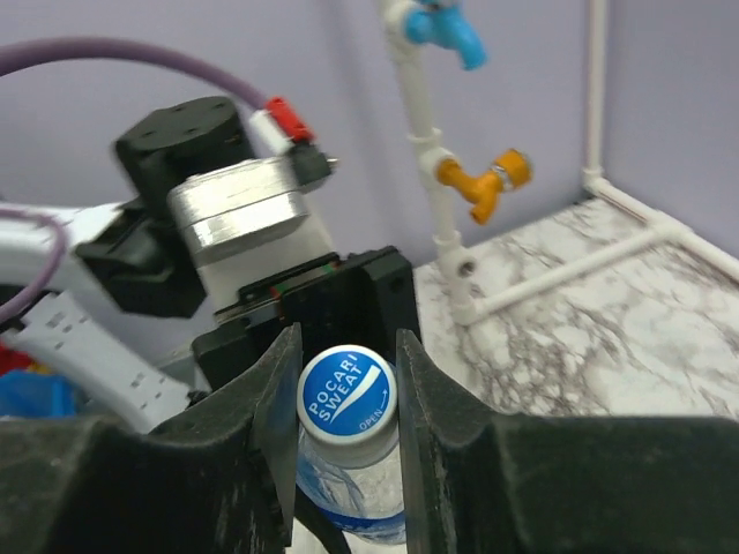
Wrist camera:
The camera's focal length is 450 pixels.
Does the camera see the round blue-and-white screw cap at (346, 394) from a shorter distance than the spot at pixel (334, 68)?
yes
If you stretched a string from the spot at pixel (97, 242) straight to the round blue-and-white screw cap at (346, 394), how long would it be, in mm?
254 millimeters
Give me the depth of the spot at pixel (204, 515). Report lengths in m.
0.057 meters
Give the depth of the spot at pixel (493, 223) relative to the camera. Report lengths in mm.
877 millimeters
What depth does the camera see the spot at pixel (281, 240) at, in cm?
19.2 centimeters
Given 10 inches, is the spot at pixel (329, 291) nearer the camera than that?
yes
